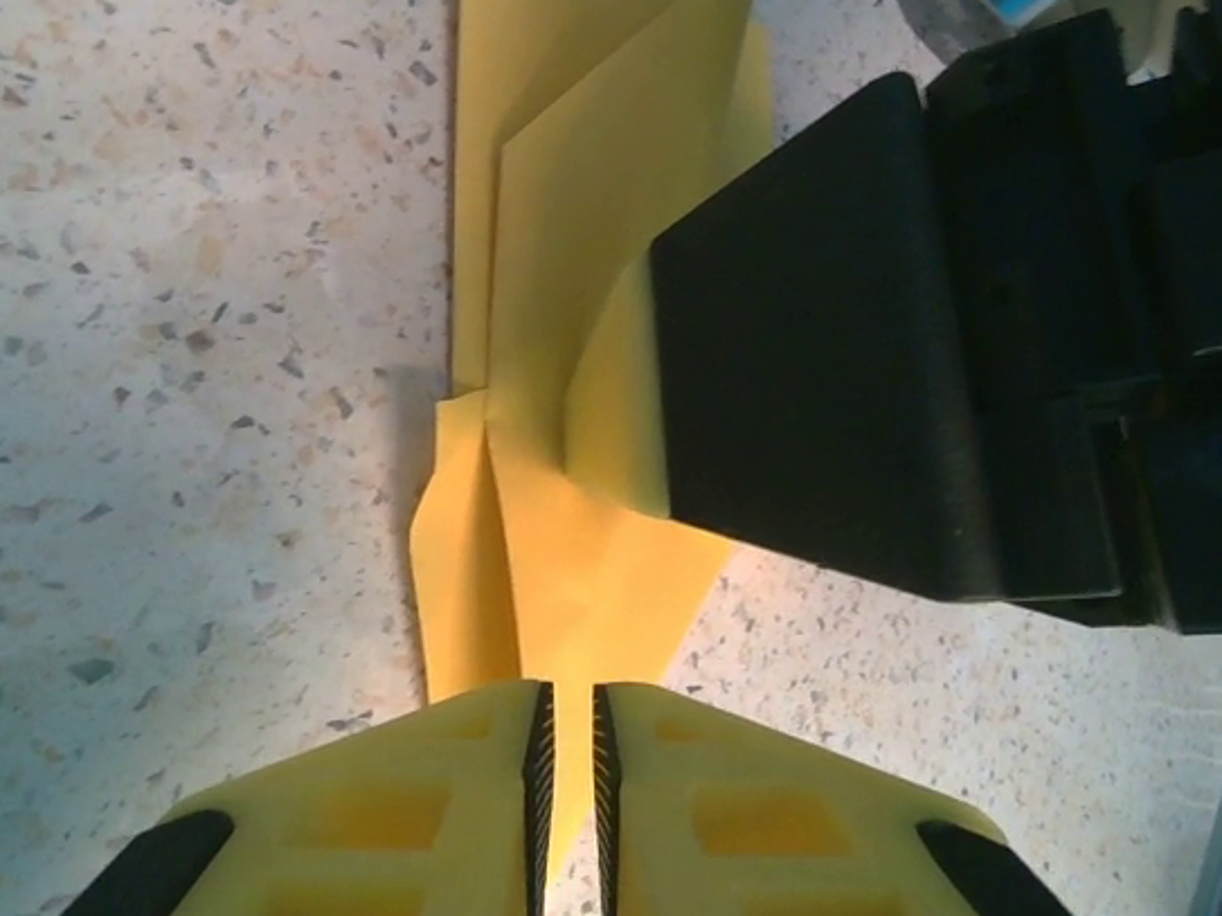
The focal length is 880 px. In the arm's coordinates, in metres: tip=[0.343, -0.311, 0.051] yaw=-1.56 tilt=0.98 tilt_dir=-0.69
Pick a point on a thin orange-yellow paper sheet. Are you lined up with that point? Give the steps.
Thin orange-yellow paper sheet: at (615, 97)
Going straight down, the gripper lands at: (378, 691)
Error right in the image: about 0.043 m
Error up in the image: about 0.107 m
Image right, in the arm's axes = (cos(yaw), sin(yaw)) = (cos(-1.56), sin(-1.56)) = (0.011, -1.000)
Image up, in the arm's axes = (-sin(yaw), cos(yaw)) = (1.000, 0.011)
Move = error right * image right + error up * image up = 0.043 * (0.011, -1.000) + 0.107 * (1.000, 0.011) = (0.107, -0.042) m
Goal = tip + move = (0.343, -0.311) + (0.107, -0.042) = (0.450, -0.353) m
Length of the move = sqrt(0.107^2 + (-0.042)^2) = 0.115 m
Lined up (within 0.02 m)? 0.115 >= 0.02, so no
